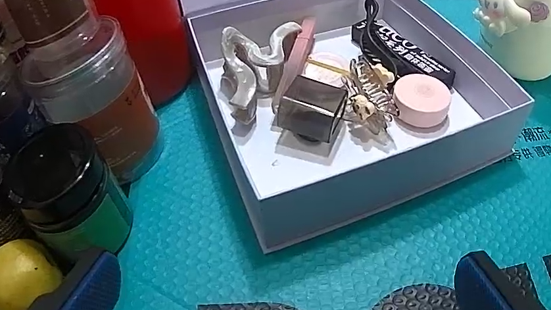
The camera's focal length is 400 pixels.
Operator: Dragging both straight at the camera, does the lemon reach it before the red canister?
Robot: yes
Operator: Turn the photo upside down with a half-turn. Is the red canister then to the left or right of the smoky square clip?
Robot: right
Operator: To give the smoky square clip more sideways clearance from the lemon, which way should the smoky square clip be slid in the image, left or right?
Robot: right
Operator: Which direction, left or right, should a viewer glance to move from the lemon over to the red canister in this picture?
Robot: right
